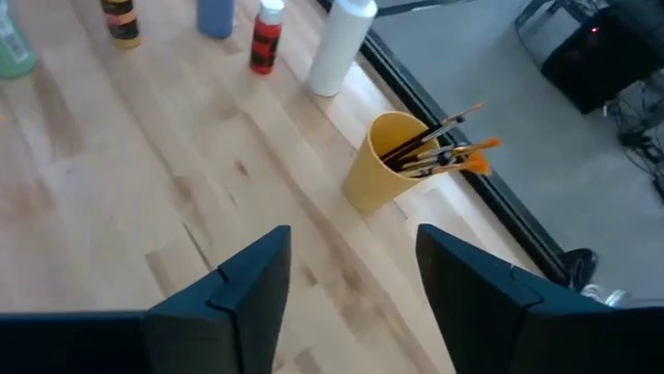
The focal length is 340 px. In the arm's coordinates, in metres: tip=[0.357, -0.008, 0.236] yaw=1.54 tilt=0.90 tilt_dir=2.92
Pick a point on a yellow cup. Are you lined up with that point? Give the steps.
Yellow cup: at (375, 185)
Where the gripper would land if lowered vertically: (277, 329)
Gap right in the image ≈ 0.083 m
Gap up in the image ≈ 0.135 m
Image right, in the arm's axes = (cos(yaw), sin(yaw)) = (cos(1.54), sin(1.54)) = (0.031, 1.000)
Image up, in the arm's axes = (-sin(yaw), cos(yaw)) = (-1.000, 0.031)
Move = gap right × image right + gap up × image up = 0.083 × (0.031, 1.000) + 0.135 × (-1.000, 0.031) = (-0.132, 0.087) m
New position = tip + move = (0.357, -0.008) + (-0.132, 0.087) = (0.225, 0.079) m
Distance to move = √((-0.132)² + 0.087²) = 0.158 m
Lined up (within 0.02 m)? 0.158 ≥ 0.02, so no
